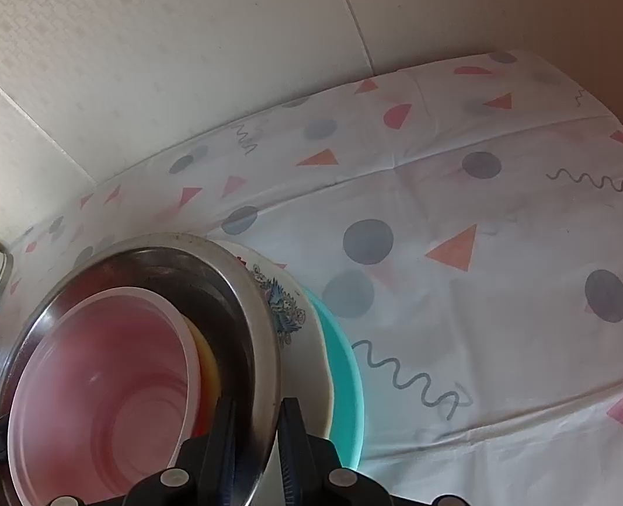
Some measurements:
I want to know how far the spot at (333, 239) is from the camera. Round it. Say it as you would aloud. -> Twenty-three centimetres.
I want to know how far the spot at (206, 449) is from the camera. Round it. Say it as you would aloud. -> Eight centimetres.
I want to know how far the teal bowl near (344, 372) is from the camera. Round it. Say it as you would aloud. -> Sixteen centimetres.
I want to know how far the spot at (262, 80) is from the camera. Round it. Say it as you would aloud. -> Thirty-eight centimetres.
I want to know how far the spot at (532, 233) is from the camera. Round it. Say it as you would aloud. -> Eighteen centimetres.
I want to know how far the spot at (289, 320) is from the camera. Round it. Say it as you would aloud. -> Sixteen centimetres.
